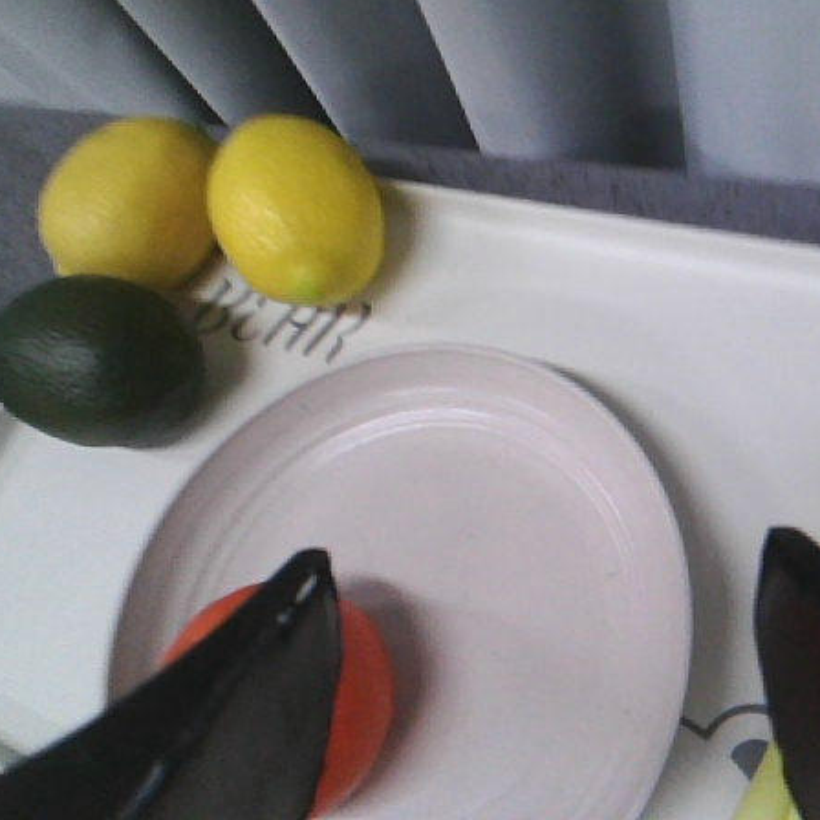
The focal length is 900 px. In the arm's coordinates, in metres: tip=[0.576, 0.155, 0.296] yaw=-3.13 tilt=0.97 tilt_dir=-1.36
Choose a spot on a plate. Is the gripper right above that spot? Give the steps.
Plate: pixel (482, 504)
Where the gripper would land: (739, 796)
Error right in the image ≈ -0.078 m
Error up in the image ≈ 0.097 m
Image right, in the arm's axes = (cos(yaw), sin(yaw)) = (cos(-3.13), sin(-3.13)) = (-1.000, -0.012)
Image up, in the arm's axes = (-sin(yaw), cos(yaw)) = (0.012, -1.000)
Move = error right · image right + error up · image up = -0.078 · (-1.000, -0.012) + 0.097 · (0.012, -1.000) = (0.079, -0.096) m
New position = tip + move = (0.576, 0.155) + (0.079, -0.096) = (0.655, 0.059) m
Distance to move = √(0.079² + (-0.096)²) = 0.124 m
Lined up (within 0.02 m)? 0.124 ≥ 0.02, so no
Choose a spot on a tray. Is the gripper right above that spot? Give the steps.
Tray: pixel (778, 372)
Where the gripper would land: (739, 796)
Error right in the image ≈ 0.032 m
Error up in the image ≈ 0.132 m
Image right, in the arm's axes = (cos(yaw), sin(yaw)) = (cos(-3.13), sin(-3.13)) = (-1.000, -0.012)
Image up, in the arm's axes = (-sin(yaw), cos(yaw)) = (0.012, -1.000)
Move = error right · image right + error up · image up = 0.032 · (-1.000, -0.012) + 0.132 · (0.012, -1.000) = (-0.030, -0.132) m
New position = tip + move = (0.576, 0.155) + (-0.030, -0.132) = (0.546, 0.023) m
Distance to move = √((-0.030)² + (-0.132)²) = 0.135 m
Lined up (within 0.02 m)? 0.135 ≥ 0.02, so no
